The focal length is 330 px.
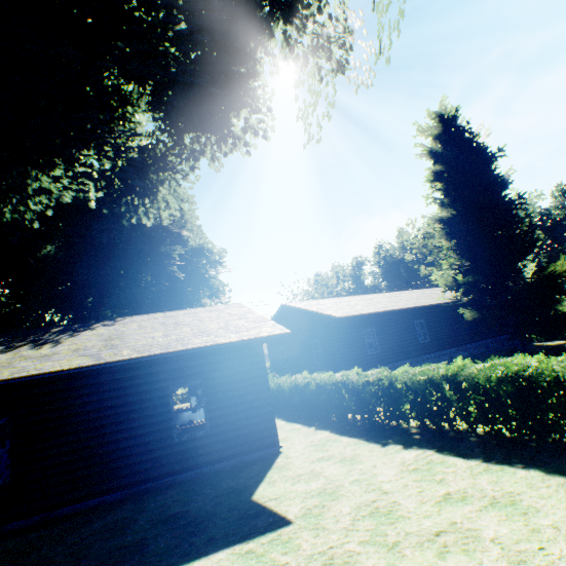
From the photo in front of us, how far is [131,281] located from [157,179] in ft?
65.1

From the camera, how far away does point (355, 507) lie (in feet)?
20.2

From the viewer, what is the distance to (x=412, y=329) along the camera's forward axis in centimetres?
2384

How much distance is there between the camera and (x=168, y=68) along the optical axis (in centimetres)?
935

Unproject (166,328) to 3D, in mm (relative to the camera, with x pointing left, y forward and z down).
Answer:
(4244, 12008, 1656)

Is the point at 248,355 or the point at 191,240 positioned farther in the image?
the point at 191,240

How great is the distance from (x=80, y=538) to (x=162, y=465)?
8.47 ft

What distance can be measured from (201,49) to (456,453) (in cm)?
1285

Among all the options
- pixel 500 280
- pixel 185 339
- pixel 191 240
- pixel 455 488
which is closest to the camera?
pixel 455 488

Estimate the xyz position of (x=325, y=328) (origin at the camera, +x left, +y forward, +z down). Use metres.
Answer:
(-2.76, 21.68, 2.97)

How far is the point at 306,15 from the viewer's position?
9.79 meters

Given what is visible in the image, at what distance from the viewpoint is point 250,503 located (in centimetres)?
718

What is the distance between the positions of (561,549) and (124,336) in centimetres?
1137

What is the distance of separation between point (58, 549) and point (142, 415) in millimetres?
3288

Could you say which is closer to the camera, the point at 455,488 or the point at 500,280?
the point at 455,488

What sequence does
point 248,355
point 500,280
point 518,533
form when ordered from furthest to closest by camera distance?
point 500,280 → point 248,355 → point 518,533

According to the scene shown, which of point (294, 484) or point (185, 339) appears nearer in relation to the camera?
point (294, 484)

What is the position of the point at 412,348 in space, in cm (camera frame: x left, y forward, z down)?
(-907, 2329, 462)

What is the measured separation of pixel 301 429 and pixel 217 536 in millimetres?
7384

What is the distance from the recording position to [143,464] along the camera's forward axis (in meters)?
9.33

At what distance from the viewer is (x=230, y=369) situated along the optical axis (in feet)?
35.2

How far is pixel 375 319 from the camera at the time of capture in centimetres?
2243

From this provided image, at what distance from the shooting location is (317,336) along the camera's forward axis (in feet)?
73.6
